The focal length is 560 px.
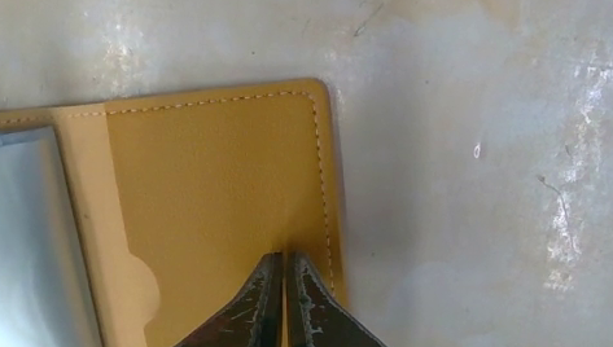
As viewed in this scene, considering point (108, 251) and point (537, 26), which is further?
point (108, 251)

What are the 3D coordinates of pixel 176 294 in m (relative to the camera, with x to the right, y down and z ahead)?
(-0.037, 0.035, 0.160)

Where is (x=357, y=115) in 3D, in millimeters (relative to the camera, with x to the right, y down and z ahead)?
(13, -14, 141)

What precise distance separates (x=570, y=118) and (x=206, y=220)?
95 mm

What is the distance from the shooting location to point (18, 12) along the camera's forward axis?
154 mm

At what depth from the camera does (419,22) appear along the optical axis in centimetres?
13.3

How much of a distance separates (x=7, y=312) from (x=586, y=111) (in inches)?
6.23

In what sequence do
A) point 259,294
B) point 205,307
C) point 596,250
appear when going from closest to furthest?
point 259,294 → point 596,250 → point 205,307

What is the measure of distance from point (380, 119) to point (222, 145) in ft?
0.136

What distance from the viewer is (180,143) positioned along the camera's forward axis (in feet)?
0.489

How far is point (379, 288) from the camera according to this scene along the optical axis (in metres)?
0.150

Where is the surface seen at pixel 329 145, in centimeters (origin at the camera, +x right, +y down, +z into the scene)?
(0.6, -0.7, 14.3)

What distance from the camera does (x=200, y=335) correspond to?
0.291ft

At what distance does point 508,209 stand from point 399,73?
0.140 ft

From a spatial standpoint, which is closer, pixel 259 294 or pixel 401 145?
pixel 259 294

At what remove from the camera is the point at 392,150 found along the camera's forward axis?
141 millimetres

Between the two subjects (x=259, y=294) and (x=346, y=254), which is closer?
(x=259, y=294)

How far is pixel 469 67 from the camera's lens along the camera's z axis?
5.22 inches

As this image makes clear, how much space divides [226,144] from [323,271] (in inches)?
1.68

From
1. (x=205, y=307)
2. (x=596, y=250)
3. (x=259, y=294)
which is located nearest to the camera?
(x=259, y=294)

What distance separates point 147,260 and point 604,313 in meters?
0.122

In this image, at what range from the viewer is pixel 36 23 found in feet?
0.504

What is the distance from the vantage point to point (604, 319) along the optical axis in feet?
0.456
